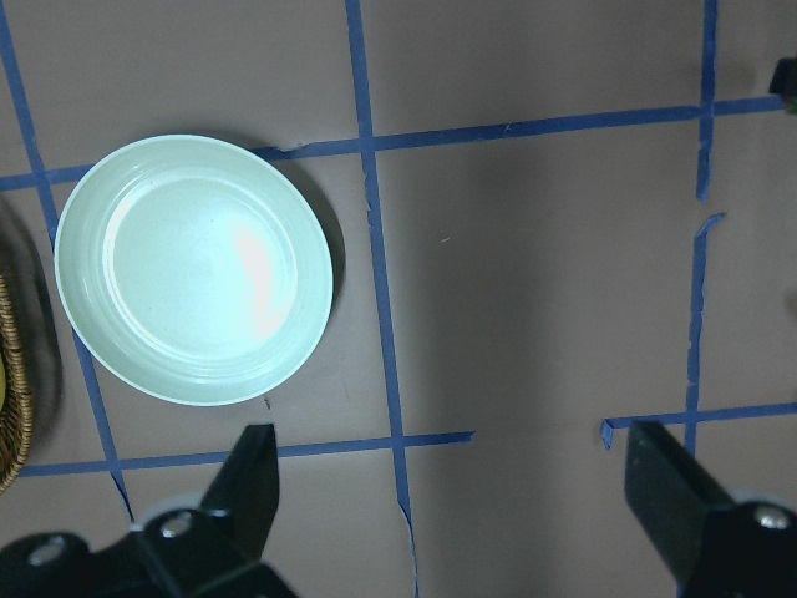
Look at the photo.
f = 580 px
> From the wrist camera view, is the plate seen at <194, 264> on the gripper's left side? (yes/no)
yes
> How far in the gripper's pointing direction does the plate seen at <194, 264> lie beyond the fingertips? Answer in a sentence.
To be level with the plate seen at <194, 264>, the gripper must still advance 27.3cm.
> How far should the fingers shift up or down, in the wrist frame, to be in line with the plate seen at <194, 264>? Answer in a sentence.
On the wrist cam picture, the plate seen at <194, 264> is away from where the fingers aim, vertically, by 0.6cm up.
